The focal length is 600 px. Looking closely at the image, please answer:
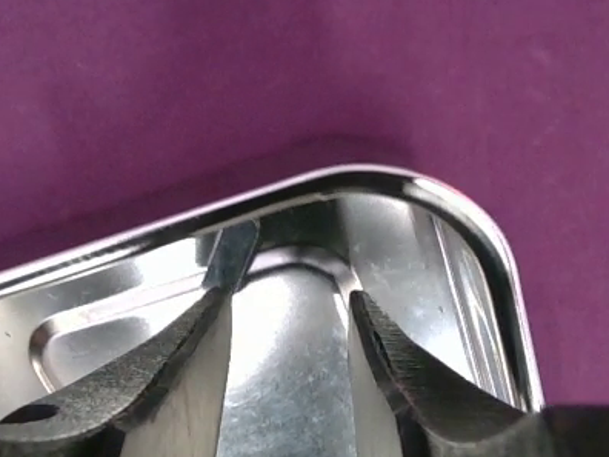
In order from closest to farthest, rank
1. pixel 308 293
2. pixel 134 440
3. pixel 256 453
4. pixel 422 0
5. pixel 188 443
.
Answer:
pixel 134 440, pixel 188 443, pixel 422 0, pixel 308 293, pixel 256 453

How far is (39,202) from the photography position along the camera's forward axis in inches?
5.72

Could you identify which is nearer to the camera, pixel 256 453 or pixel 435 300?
pixel 435 300

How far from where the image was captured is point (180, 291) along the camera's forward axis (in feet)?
0.517

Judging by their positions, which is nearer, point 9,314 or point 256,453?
point 9,314

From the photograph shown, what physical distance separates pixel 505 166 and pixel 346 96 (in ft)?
0.138

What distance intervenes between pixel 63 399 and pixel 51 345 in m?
0.090

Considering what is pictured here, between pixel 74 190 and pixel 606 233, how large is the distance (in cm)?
13.3

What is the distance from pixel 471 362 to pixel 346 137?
0.075m

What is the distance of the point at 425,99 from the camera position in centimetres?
13.5

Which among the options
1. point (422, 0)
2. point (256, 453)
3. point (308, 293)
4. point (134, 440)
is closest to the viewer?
point (134, 440)

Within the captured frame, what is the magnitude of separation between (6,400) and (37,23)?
4.23 inches

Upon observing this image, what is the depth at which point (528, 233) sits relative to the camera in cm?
15.0

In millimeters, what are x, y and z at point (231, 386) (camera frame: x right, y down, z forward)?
(-21, 45, 172)

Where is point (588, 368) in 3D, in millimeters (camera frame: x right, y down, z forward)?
(81, 40, 169)

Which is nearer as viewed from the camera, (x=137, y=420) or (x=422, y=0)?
(x=137, y=420)

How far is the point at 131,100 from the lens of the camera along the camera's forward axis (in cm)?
13.4

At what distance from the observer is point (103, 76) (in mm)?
132

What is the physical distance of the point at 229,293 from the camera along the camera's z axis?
149mm

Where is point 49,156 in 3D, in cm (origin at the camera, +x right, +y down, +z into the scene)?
(-5.9, -1.7, 14.0)

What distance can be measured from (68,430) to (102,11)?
0.303ft

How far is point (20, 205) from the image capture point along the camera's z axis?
14.6 cm

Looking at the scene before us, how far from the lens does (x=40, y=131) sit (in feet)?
0.451
